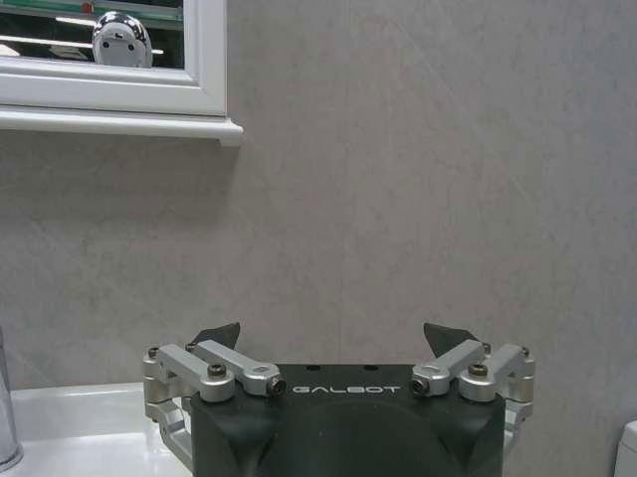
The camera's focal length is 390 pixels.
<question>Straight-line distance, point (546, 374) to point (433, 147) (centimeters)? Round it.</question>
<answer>50 cm</answer>
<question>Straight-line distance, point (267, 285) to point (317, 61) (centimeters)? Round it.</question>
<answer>36 cm</answer>
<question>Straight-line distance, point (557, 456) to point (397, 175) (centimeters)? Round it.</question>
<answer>67 cm</answer>
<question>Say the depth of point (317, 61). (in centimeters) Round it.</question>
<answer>58 cm</answer>
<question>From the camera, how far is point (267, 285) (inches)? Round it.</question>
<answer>24 in</answer>
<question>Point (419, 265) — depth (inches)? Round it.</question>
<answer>26 in</answer>
